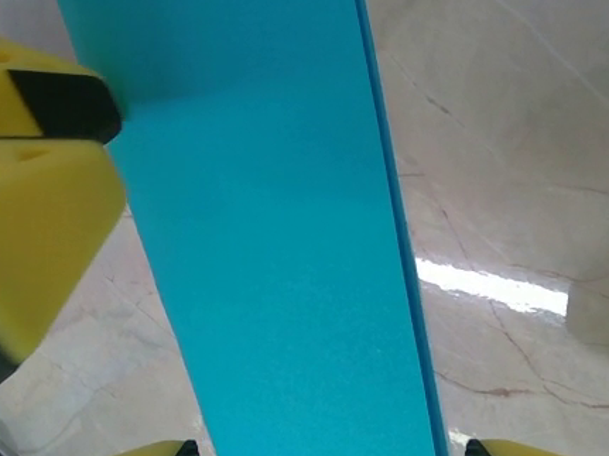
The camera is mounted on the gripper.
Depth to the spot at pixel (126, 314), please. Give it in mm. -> Roughly 214 millimetres.
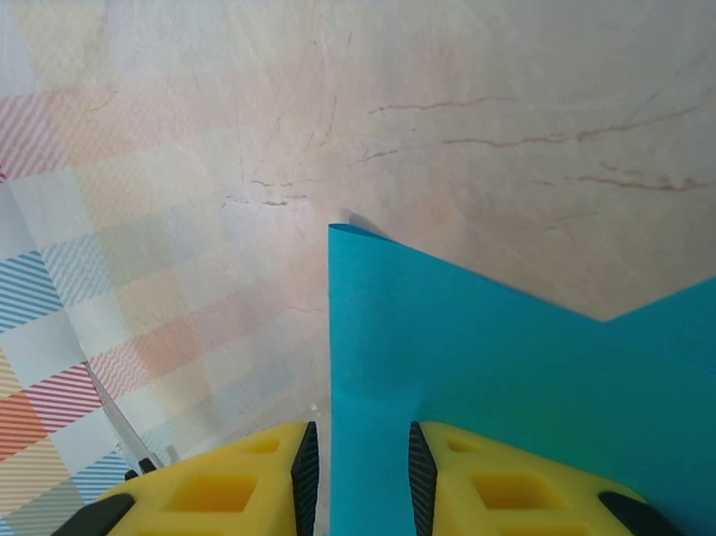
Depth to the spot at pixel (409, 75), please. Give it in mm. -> Roughly 64 millimetres.
